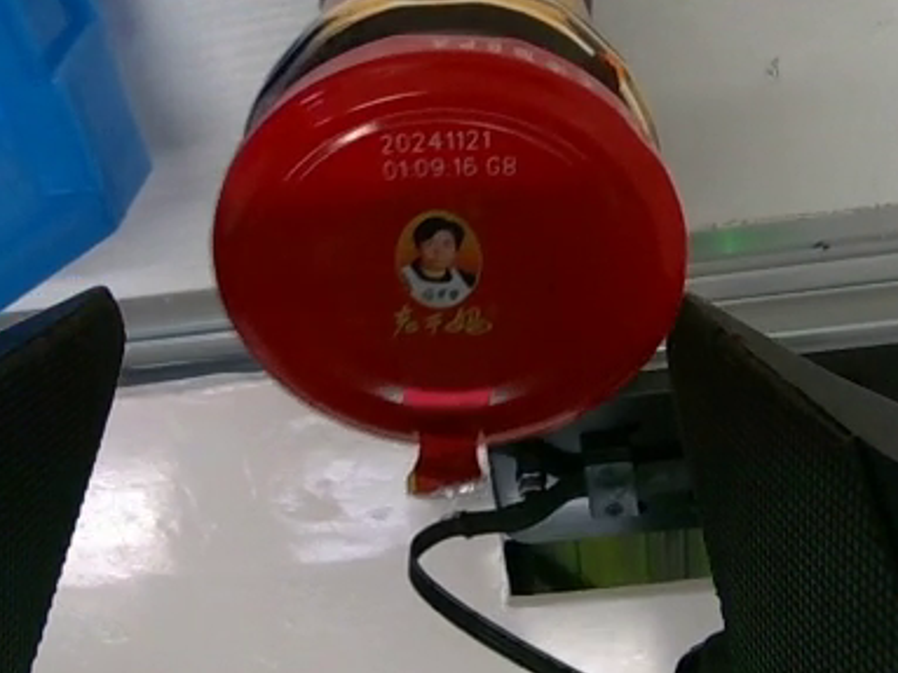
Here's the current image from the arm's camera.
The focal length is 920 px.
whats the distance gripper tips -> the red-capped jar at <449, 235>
about 3.5 cm
